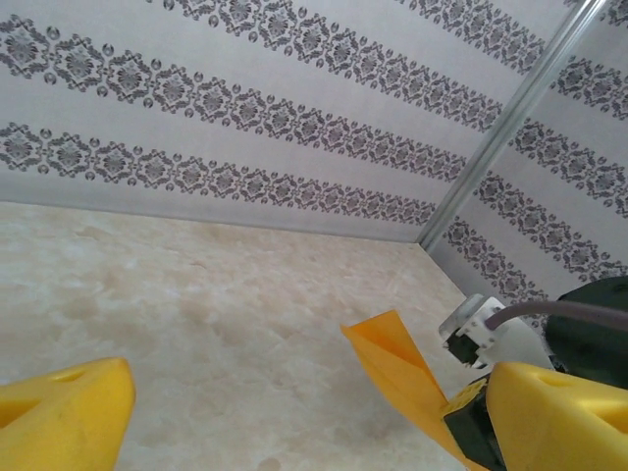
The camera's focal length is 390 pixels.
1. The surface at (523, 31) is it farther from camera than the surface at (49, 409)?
yes
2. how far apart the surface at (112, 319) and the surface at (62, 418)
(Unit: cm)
42.9
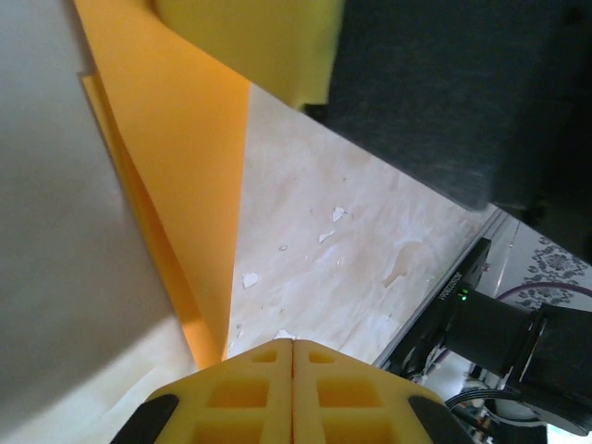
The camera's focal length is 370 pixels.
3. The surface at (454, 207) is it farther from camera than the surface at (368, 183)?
yes
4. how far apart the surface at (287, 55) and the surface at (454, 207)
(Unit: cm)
25.2
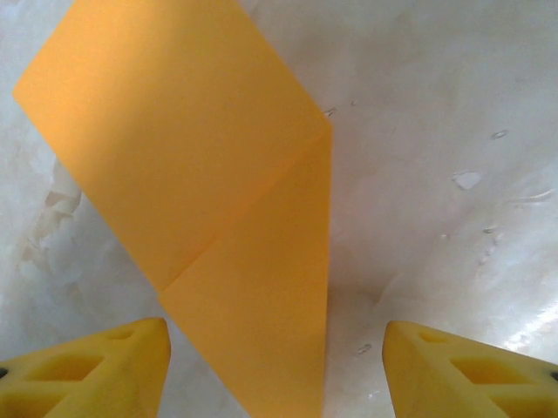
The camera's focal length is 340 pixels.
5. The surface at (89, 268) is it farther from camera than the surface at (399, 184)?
yes
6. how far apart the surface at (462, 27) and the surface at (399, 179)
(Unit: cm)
5.2
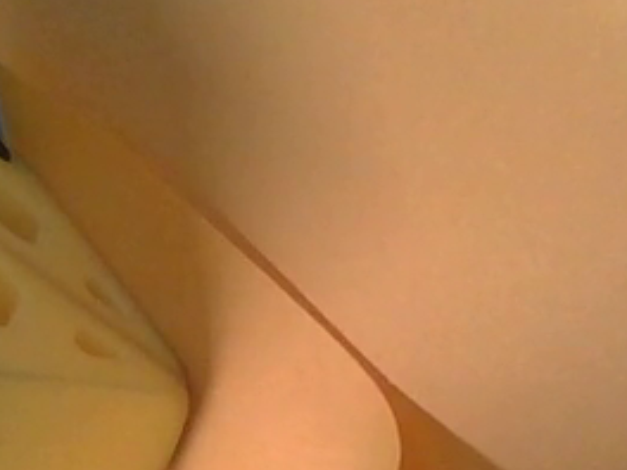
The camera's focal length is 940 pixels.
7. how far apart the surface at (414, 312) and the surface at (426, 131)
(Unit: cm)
1.7
